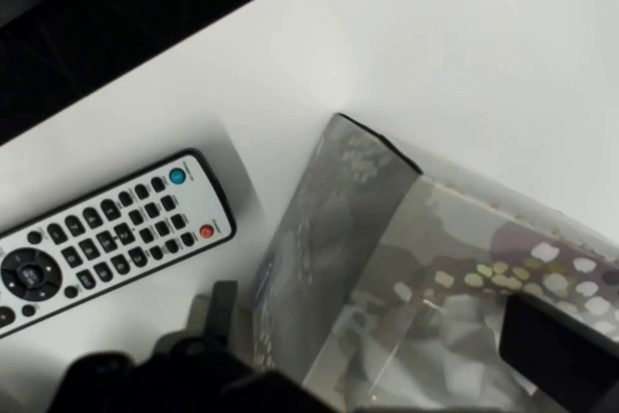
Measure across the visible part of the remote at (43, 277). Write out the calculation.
Real span ≈ 4.6 cm
Endpoints: (20, 225), (59, 312)
Span in the image = √((59 − 20)² + (312 − 225)²) = 95 px
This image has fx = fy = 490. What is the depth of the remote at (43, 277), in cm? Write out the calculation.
Distance = focal length × real span ÷ span in the image = 490 × 4.6 ÷ 95 = 23.7 cm
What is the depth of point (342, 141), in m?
0.20
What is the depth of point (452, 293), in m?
0.15
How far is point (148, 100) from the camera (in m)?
0.23
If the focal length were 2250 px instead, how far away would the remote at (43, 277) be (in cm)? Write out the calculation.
Distance = focal length × real span ÷ span in the image = 2250 × 4.6 ÷ 95 = 108.9 cm
